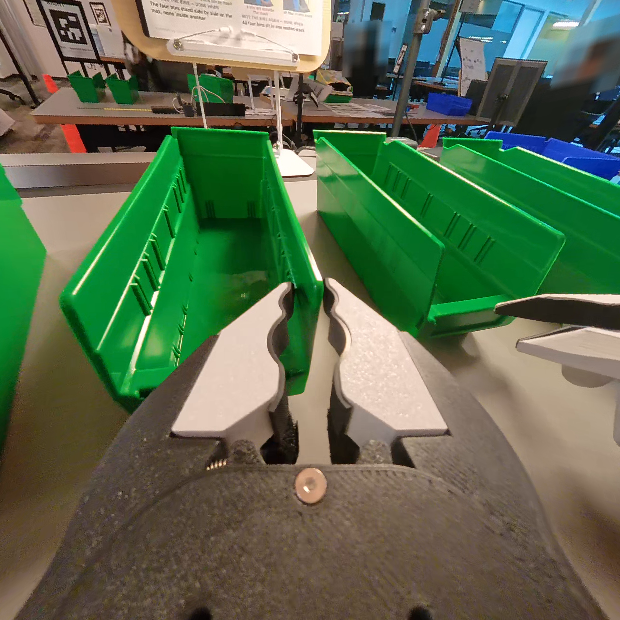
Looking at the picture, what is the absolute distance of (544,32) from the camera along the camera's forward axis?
434.1cm

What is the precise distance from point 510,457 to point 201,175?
0.36 metres

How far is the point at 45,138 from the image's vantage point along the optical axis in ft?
9.46

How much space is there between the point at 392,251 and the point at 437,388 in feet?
0.51

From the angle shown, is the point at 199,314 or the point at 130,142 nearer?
the point at 199,314

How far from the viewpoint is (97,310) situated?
0.376 feet

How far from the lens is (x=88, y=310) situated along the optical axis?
109 mm

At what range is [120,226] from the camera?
0.14 meters

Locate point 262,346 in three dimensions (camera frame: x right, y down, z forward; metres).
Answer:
(-0.016, 0.012, 0.089)

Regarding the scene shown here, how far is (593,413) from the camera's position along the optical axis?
201mm

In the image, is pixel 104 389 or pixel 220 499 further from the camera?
pixel 104 389

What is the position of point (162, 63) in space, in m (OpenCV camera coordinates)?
(-0.991, -1.656, 1.745)

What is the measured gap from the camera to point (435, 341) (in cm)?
23.8

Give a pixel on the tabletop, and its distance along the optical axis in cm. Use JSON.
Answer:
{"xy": [517, 408], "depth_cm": 19.8}

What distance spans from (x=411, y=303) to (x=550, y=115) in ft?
7.54

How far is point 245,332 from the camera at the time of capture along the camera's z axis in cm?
9.5

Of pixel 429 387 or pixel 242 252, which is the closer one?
pixel 429 387

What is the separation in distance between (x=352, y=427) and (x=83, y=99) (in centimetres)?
210.5
